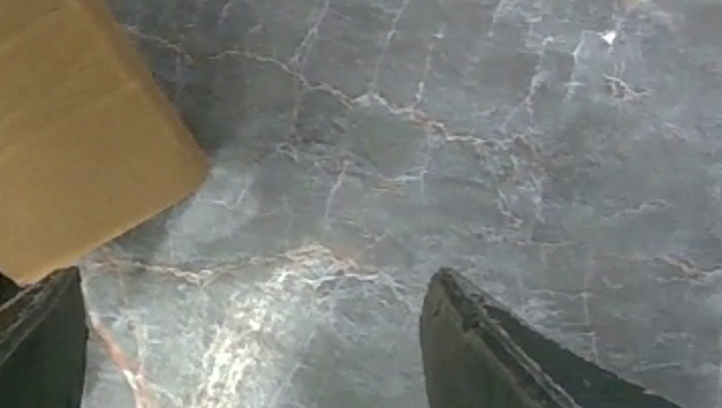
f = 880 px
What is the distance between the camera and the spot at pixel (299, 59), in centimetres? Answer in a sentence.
From where the picture was taken, the spot at pixel (299, 59) is about 22 centimetres away.

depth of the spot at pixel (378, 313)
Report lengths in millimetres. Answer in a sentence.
In this image, the depth of the spot at pixel (378, 313) is roughly 198 millimetres.

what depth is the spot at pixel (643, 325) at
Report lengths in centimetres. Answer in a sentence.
The spot at pixel (643, 325) appears at a camera distance of 19 centimetres.

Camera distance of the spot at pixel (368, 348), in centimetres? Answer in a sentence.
The estimated depth of the spot at pixel (368, 348) from the camera is 20 centimetres.

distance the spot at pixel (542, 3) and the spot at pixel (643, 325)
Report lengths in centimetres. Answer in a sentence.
A string stretched from the spot at pixel (542, 3) to the spot at pixel (643, 325) would measure 8 centimetres.

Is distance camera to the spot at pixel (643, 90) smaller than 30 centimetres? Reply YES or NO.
YES

